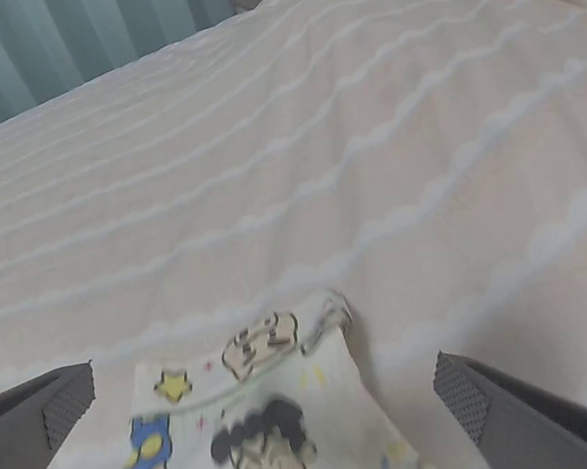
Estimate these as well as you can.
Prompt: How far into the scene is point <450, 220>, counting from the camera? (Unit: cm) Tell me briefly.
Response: From the lens, point <450, 220> is about 21.6 centimetres away.

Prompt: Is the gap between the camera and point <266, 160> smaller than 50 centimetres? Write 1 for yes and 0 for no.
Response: 1

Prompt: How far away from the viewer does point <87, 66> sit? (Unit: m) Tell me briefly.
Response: The depth of point <87, 66> is 1.013 metres.

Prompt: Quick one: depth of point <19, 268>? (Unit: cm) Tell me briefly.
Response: Point <19, 268> sits 34.0 centimetres from the camera.

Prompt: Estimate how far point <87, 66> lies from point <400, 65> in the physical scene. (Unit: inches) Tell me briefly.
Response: A straight line from point <400, 65> to point <87, 66> would be 44.5 inches long.

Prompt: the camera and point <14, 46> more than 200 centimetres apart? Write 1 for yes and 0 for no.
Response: 0

